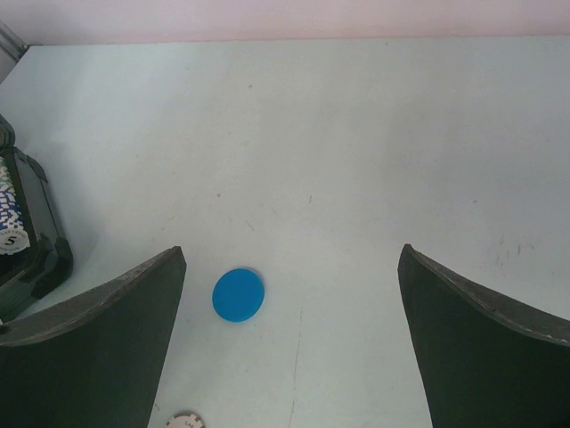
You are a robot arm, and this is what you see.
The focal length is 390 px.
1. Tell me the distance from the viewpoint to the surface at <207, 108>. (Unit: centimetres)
49.9 cm.
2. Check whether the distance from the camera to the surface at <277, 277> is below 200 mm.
No.
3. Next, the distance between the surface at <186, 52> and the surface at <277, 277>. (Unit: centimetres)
39.2 cm.
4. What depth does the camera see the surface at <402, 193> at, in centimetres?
36.4 cm.
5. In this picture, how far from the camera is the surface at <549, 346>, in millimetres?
63 mm.
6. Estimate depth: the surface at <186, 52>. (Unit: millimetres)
570 mm.
